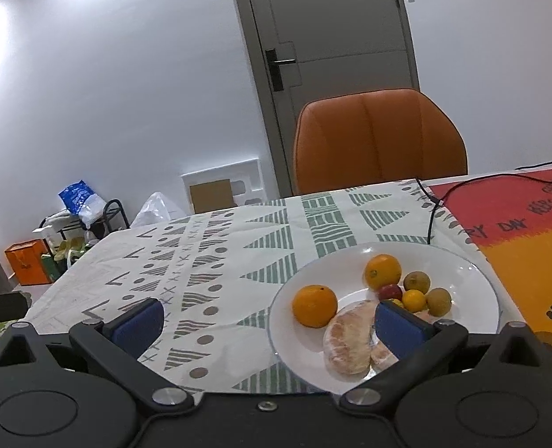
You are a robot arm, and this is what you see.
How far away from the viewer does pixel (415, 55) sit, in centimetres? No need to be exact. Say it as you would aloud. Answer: one hundred fifty-one centimetres
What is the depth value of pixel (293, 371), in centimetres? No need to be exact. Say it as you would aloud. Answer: twenty-two centimetres
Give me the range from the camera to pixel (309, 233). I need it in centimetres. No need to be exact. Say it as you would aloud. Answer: forty-eight centimetres
